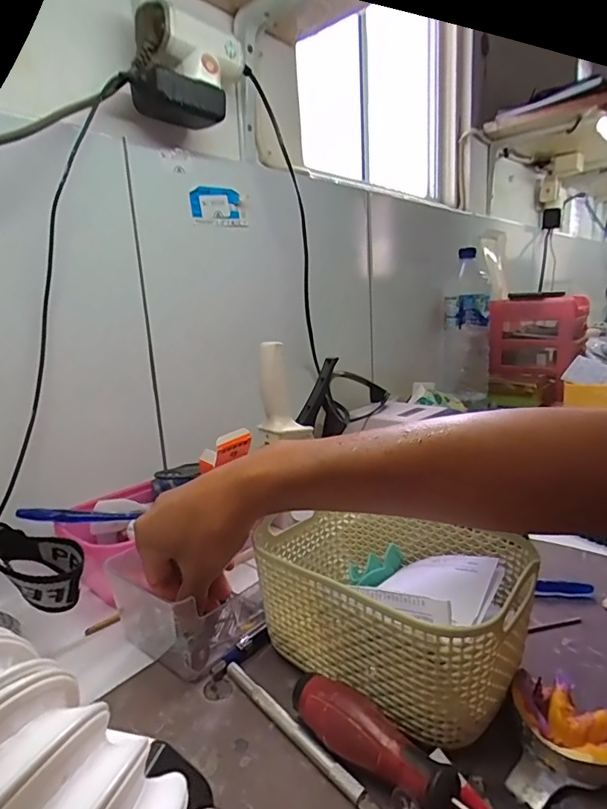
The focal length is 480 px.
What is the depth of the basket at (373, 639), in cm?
31.3
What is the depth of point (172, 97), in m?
0.443
